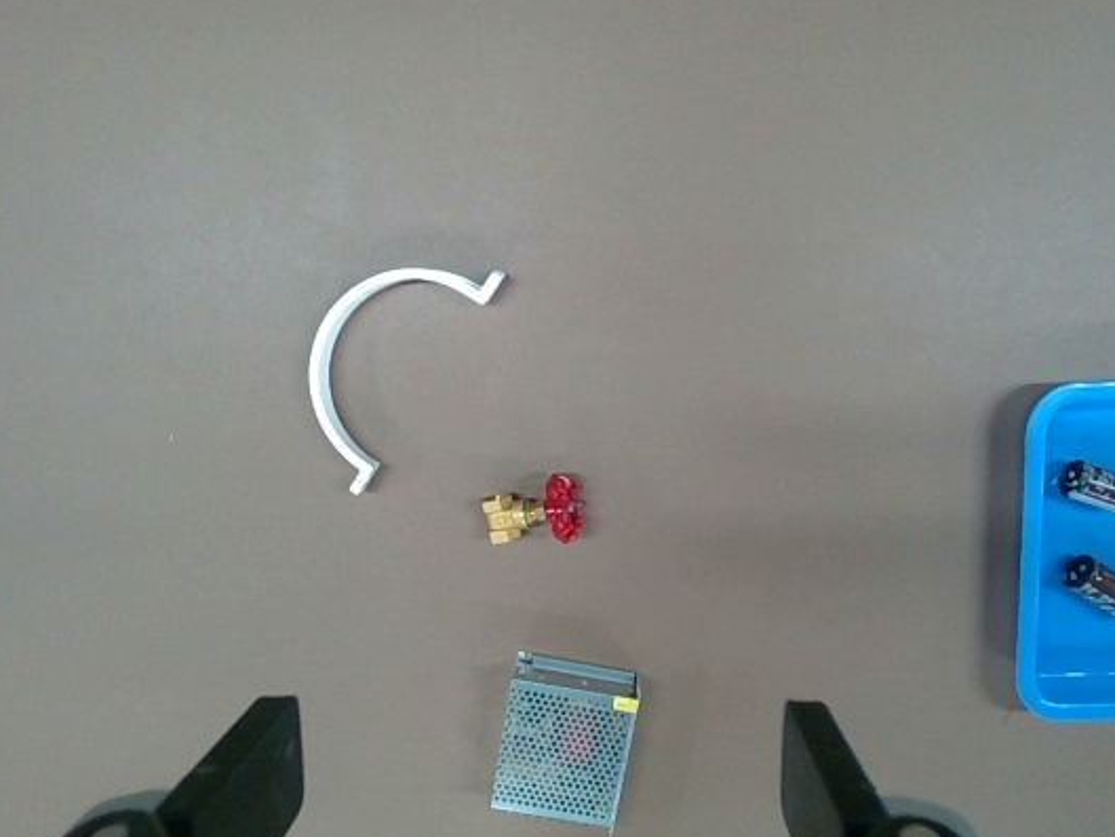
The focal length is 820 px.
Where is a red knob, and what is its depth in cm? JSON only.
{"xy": [565, 502], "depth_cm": 60.5}
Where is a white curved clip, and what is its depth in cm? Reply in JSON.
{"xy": [481, 292], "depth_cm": 59.6}
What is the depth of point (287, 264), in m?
0.617
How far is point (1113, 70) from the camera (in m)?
0.595
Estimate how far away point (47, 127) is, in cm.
60.4
